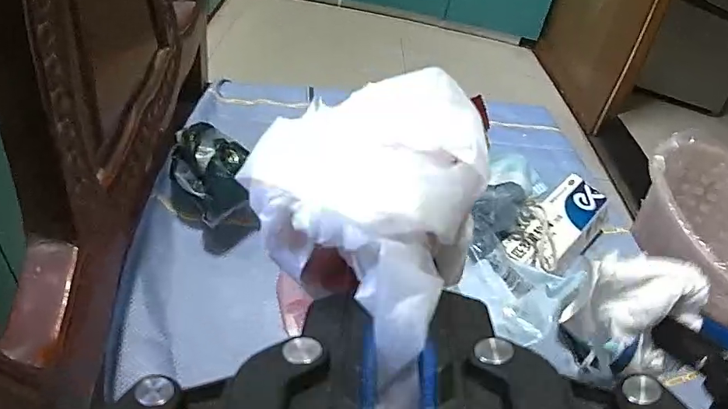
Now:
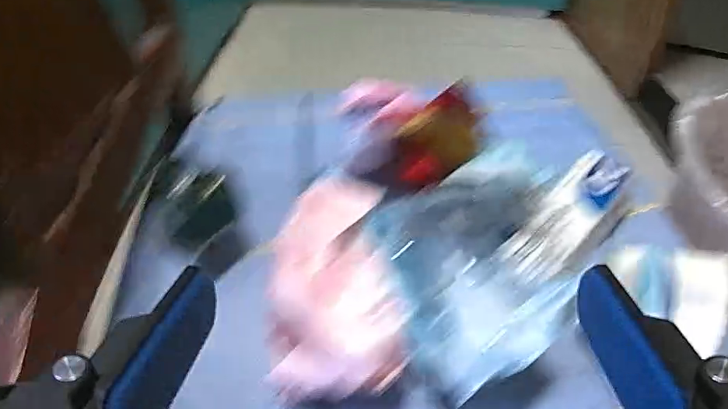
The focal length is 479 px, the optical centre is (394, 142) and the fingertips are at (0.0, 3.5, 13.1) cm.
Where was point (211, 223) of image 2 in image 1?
[228, 197]
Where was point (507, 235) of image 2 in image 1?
[503, 236]
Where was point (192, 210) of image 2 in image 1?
[210, 180]
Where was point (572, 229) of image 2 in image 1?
[558, 239]
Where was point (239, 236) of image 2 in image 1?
[251, 213]
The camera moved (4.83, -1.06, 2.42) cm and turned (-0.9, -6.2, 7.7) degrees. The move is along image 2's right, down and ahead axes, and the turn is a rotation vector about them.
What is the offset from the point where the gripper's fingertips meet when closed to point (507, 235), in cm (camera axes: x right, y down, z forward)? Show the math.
In image 1: (503, 236)
Lens distortion: small
Without the rotation = (503, 236) rotated by (0.9, 6.2, -7.7) degrees = (570, 212)
Disparity in x = 570 - 507 = 63 px
Pixels from centre = 570 - 394 = 176 px
Depth = (focal length * move right - pixels from centre * move ahead) / disparity = (479 * 4.83 - 176 * 2.42) / 63 = (2313.57 - 425.92) / 63 = 1887.65 / 63 = 30.0 cm
Right of the camera ≈ 7.3 cm
Down from the camera ≈ 6.0 cm
Offset = (right, down, depth) - fingertips = (7.3, 6.0, 30.0) - (0.0, 3.5, 13.1) = (7.3, 2.5, 16.9) cm
Between the fingers? no
